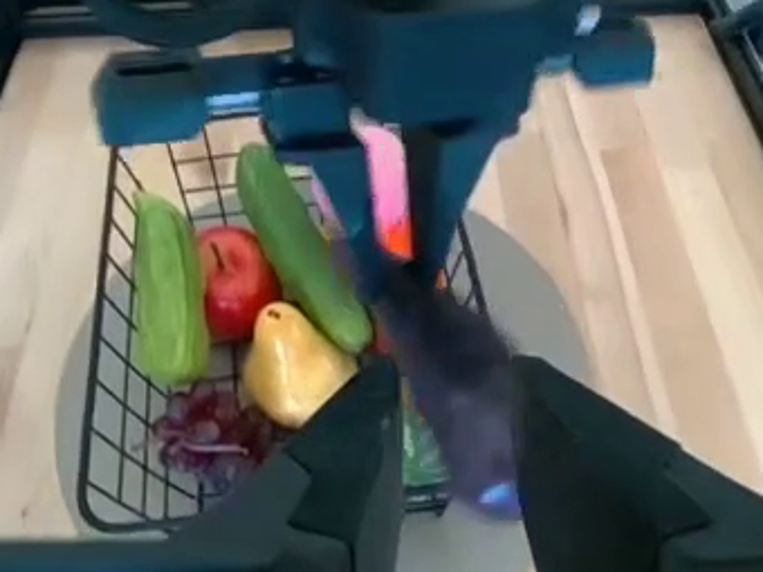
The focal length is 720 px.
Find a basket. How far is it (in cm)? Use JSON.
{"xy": [138, 494], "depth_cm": 48.0}
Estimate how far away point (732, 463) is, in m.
0.483
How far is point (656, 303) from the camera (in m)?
0.559
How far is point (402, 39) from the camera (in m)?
0.178
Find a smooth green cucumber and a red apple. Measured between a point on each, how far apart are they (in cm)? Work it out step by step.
Smooth green cucumber: pixel (290, 236), depth ≈ 48.3 cm
Red apple: pixel (241, 281), depth ≈ 49.5 cm
Gap in the image plane ≈ 4.6 cm
Depth gap = 49.5 − 48.3 = 1.2 cm
Total distance = √(gap in the image plane² + depth gap²) = √(4.6² + 1.2²) = 4.8 cm
